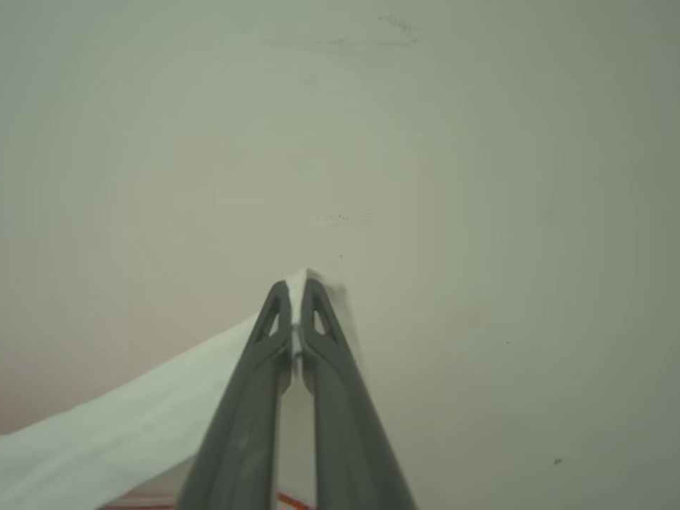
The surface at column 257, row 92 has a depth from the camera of 10.9 in.
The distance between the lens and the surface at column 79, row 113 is 10.2 in.
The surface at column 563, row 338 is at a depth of 12.2 in.
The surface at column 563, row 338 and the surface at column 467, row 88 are 8.9 in apart.
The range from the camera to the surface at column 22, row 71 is 9.9 in.
